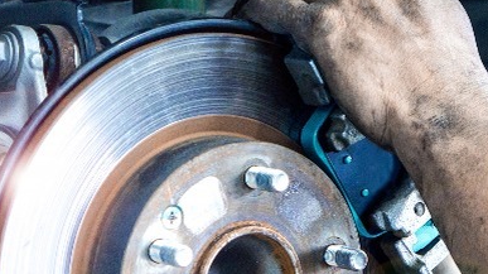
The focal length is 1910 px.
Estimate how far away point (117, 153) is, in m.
1.086
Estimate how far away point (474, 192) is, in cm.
105.6
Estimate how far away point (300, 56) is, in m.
1.115
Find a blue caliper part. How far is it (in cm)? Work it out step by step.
Position in the image: (360, 176)
Endpoints: (307, 120), (429, 245)
Apparent size = sqrt((429 - 307)^2 + (245 - 120)^2) = 175 px
True size ≈ 10.5 cm
Depth = focal length * true size / apparent size = 1910 * 10.5 / 175 = 114.6 cm
